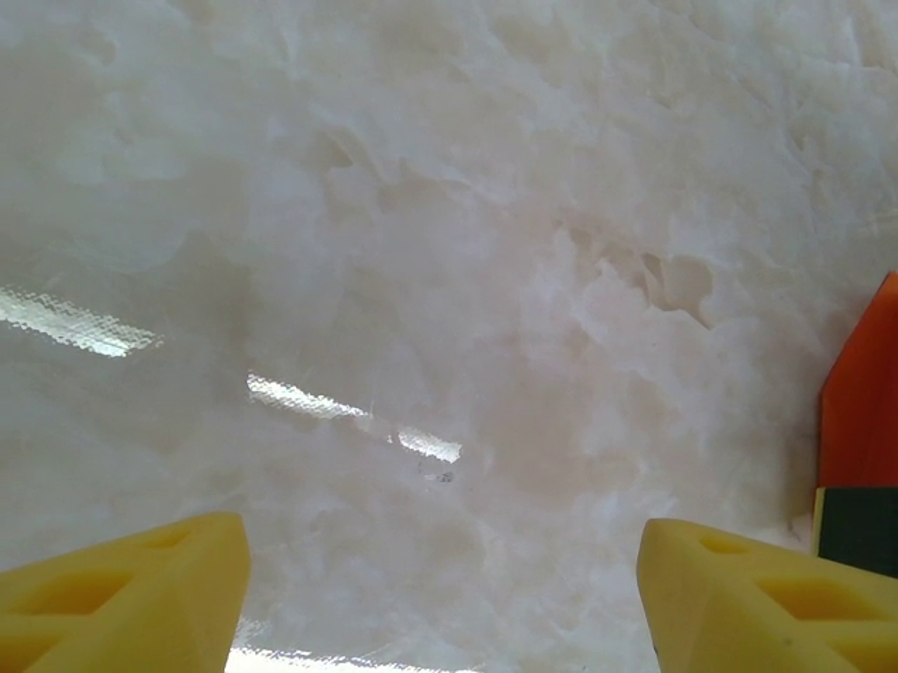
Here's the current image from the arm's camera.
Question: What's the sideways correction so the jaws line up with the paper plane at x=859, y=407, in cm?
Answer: Right 19.9 centimeters

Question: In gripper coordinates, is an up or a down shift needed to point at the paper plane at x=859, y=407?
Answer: Down

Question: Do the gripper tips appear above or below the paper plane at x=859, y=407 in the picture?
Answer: Below

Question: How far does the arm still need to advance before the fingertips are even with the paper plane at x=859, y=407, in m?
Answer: 0.153 meters

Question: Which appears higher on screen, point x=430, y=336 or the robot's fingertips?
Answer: Point x=430, y=336

